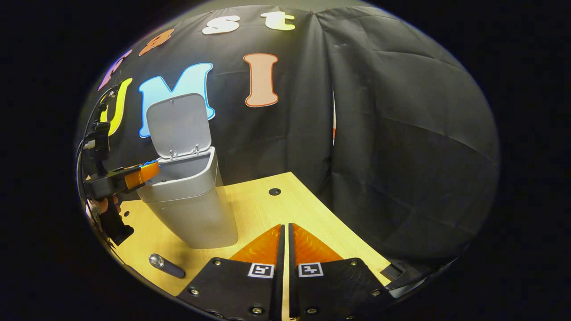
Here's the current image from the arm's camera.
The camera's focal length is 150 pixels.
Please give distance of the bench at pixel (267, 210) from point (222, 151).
34.1 centimeters
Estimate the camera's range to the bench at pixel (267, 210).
51.0 centimeters
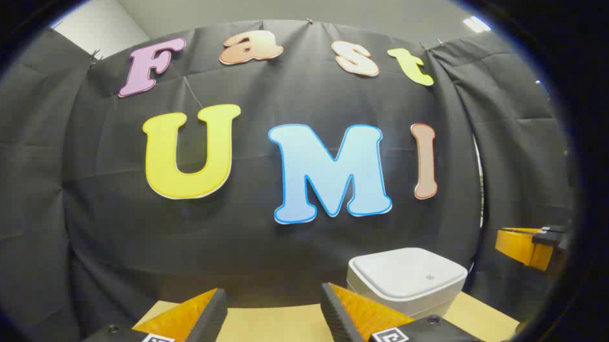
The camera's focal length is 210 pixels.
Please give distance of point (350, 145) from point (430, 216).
41.4 centimeters
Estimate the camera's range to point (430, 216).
63.7 centimeters
